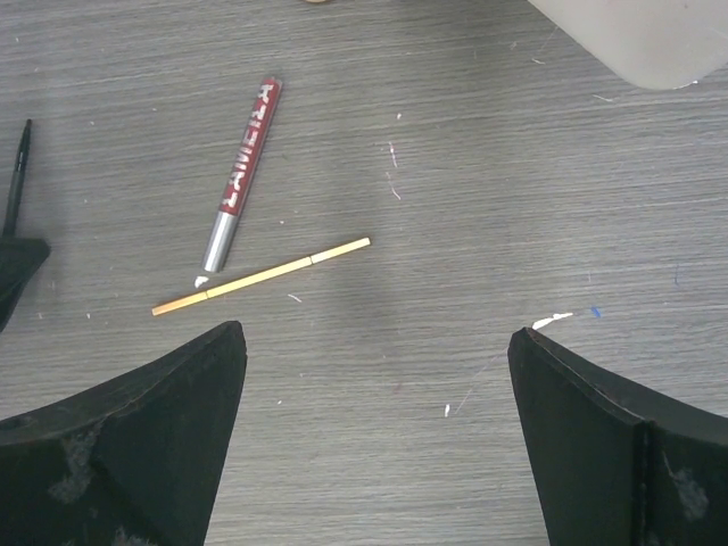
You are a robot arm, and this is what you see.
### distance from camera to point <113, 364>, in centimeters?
34.1 centimeters.

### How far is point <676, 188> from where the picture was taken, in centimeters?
It's roughly 30.4 centimeters from the lens.

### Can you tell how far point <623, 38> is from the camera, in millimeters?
I'd say 150 millimeters.

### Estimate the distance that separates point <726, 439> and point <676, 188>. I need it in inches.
It comes to 11.6 inches.

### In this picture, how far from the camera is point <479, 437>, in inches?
Roughly 12.5 inches.

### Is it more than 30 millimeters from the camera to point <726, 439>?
Yes.

